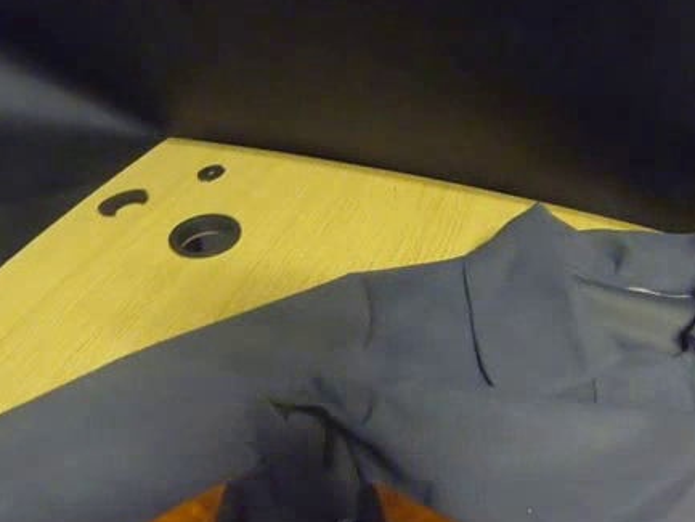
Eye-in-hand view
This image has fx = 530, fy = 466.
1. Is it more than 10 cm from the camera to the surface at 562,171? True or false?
true
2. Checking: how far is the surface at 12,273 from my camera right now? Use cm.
Its depth is about 35.3 cm.
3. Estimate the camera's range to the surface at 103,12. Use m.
The surface at 103,12 sits about 0.322 m away.
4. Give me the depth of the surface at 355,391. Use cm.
23.8 cm from the camera.
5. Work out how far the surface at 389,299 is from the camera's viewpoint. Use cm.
29.2 cm from the camera.
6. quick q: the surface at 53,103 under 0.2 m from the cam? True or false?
false
